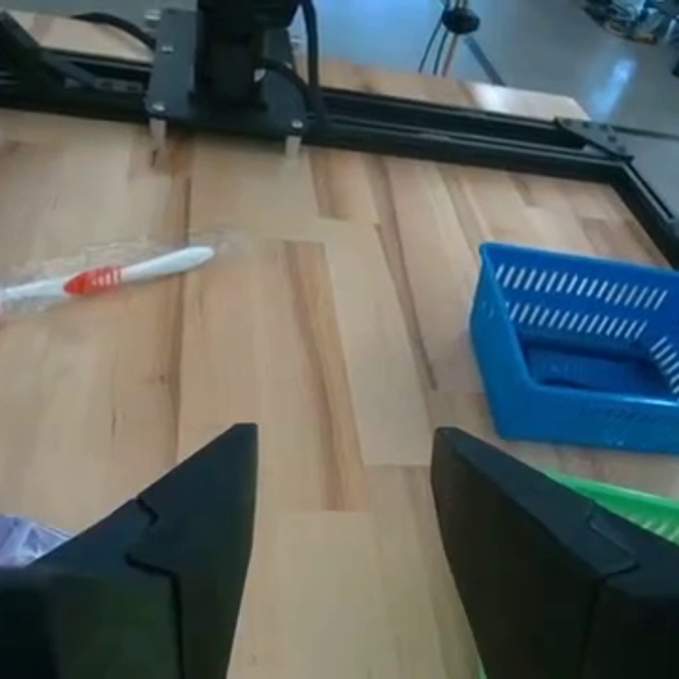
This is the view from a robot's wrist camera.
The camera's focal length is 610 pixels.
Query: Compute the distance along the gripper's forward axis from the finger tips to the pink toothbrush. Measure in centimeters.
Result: 23.6 centimetres
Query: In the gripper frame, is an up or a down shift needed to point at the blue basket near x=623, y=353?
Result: down
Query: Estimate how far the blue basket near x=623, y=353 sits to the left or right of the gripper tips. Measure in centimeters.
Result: right by 19.9 centimetres
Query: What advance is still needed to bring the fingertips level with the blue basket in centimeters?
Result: 27.3 centimetres
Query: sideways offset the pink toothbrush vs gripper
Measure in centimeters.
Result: left by 14.5 centimetres
